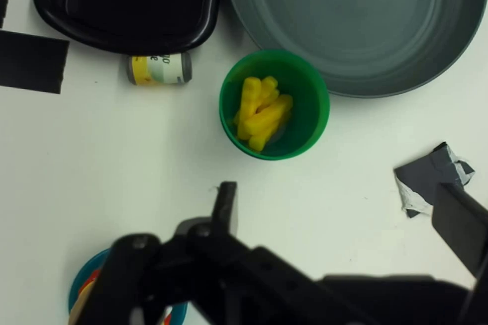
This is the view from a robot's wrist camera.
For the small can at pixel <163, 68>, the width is 24 mm.
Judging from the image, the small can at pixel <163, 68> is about 54 mm long.
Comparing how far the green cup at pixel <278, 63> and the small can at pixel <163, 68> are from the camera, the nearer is the green cup.
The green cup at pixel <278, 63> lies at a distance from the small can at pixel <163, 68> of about 106 mm.
